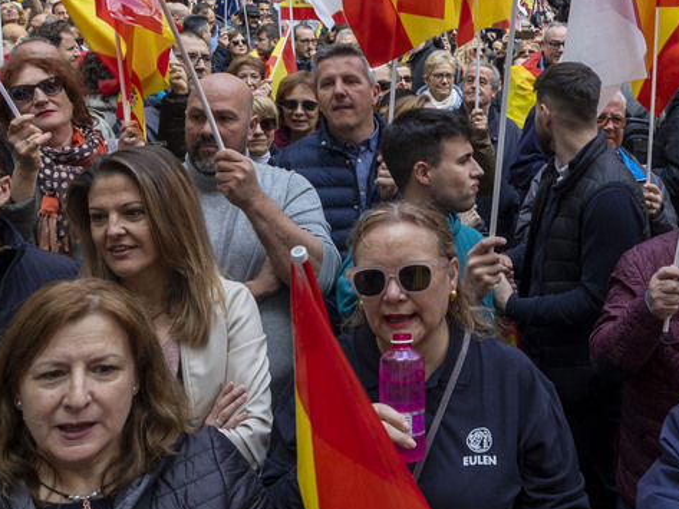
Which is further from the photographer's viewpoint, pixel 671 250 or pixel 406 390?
pixel 671 250

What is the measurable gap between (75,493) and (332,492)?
575 millimetres

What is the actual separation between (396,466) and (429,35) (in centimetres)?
251

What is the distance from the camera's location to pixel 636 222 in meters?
3.48

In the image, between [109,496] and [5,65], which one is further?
[5,65]

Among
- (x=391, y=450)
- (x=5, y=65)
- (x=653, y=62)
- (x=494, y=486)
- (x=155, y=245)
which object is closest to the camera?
(x=391, y=450)

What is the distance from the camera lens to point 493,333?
2.87m

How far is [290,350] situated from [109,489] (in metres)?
1.24

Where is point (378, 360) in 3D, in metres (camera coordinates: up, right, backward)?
(-0.27, 0.11, -2.62)

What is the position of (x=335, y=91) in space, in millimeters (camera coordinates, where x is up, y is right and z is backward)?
(758, -17, -4644)

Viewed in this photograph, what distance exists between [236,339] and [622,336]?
1.16m

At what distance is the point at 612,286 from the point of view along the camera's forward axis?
3.24 m

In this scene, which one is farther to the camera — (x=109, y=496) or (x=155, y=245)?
(x=155, y=245)

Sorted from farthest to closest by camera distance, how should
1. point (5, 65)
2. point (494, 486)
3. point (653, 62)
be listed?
point (5, 65) > point (653, 62) > point (494, 486)

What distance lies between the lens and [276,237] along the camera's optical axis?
330 centimetres

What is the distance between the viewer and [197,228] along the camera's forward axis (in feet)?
9.76

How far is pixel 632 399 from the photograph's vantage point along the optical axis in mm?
3244

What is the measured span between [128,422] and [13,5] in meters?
9.70

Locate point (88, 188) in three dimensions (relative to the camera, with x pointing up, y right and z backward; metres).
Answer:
(0.20, -0.69, -3.02)

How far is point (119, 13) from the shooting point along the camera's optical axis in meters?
4.95

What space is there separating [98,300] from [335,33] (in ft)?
26.0

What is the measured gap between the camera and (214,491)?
2.31 m

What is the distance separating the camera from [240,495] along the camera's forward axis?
234 cm
